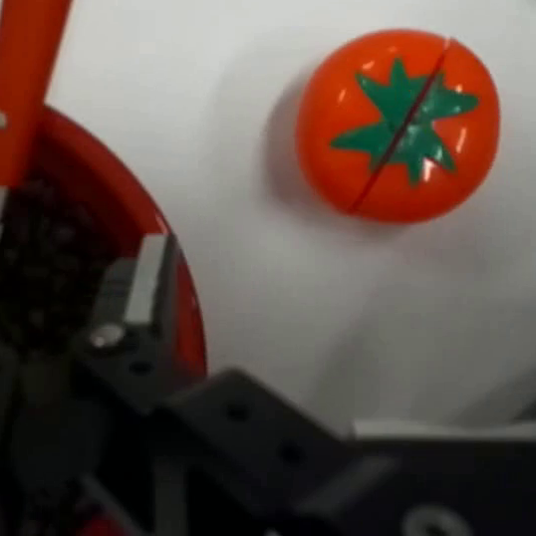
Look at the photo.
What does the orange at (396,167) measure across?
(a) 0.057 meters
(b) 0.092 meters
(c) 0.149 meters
(a)
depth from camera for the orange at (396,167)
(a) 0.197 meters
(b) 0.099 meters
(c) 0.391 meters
(a)
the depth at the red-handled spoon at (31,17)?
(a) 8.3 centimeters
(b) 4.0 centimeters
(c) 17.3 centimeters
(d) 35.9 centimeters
(c)
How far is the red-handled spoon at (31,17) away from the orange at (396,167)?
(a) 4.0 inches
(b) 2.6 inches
(a)
